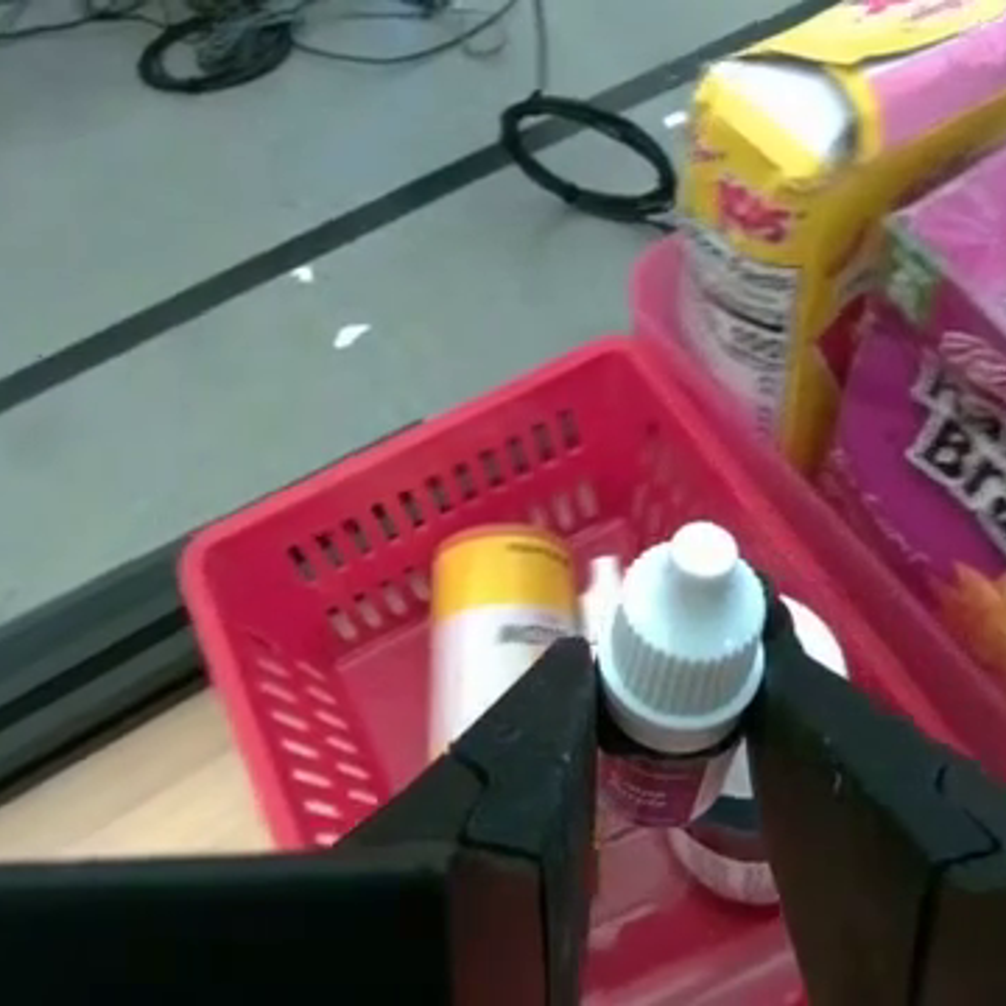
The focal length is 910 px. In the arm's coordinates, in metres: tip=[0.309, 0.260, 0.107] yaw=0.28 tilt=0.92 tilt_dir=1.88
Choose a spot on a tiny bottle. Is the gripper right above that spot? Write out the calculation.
Tiny bottle: at (680, 658)
Where the gripper would land: (669, 669)
Gap right in the picture ~ 0.000 m
Gap up in the picture ~ -0.008 m
Picture right, in the arm's axes = (cos(yaw), sin(yaw)) = (cos(0.28), sin(0.28)) = (0.961, 0.276)
Picture up, in the arm's axes = (-sin(yaw), cos(yaw)) = (-0.276, 0.961)
Move = gap right * picture right + gap up * picture up = 0.000 * (0.961, 0.276) + (-0.008) * (-0.276, 0.961) = (0.002, -0.008) m
New position = tip + move = (0.309, 0.260) + (0.002, -0.008) = (0.311, 0.252) m
Length of the move = sqrt(0.002**2 + (-0.008)**2) = 0.008 m
Lined up (within 0.02 m)? 0.008 < 0.02, so yes
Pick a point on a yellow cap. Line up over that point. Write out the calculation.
Yellow cap: at (490, 591)
Where the gripper would land: (669, 669)
Gap right in the picture ~ -0.035 m
Gap up in the picture ~ 0.050 m
Picture right, in the arm's axes = (cos(yaw), sin(yaw)) = (cos(0.28), sin(0.28)) = (0.961, 0.276)
Picture up, in the arm's axes = (-sin(yaw), cos(yaw)) = (-0.276, 0.961)
Move = gap right * picture right + gap up * picture up = -0.035 * (0.961, 0.276) + 0.050 * (-0.276, 0.961) = (-0.047, 0.038) m
New position = tip + move = (0.309, 0.260) + (-0.047, 0.038) = (0.262, 0.298) m
Length of the move = sqrt((-0.047)**2 + 0.038**2) = 0.060 m
Lined up to begin with (within 0.02 m)? 0.060 >= 0.02, so no
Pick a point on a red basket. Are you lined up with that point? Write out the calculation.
Red basket: at (356, 560)
Where the gripper would land: (669, 669)
Gap right in the picture ~ -0.068 m
Gap up in the picture ~ 0.061 m
Picture right, in the arm's axes = (cos(yaw), sin(yaw)) = (cos(0.28), sin(0.28)) = (0.961, 0.276)
Picture up, in the arm's axes = (-sin(yaw), cos(yaw)) = (-0.276, 0.961)
Move = gap right * picture right + gap up * picture up = -0.068 * (0.961, 0.276) + 0.061 * (-0.276, 0.961) = (-0.082, 0.040) m
New position = tip + move = (0.309, 0.260) + (-0.082, 0.040) = (0.227, 0.300) m
Length of the move = sqrt((-0.082)**2 + 0.040**2) = 0.091 m
Lined up (within 0.02 m)? 0.091 >= 0.02, so no
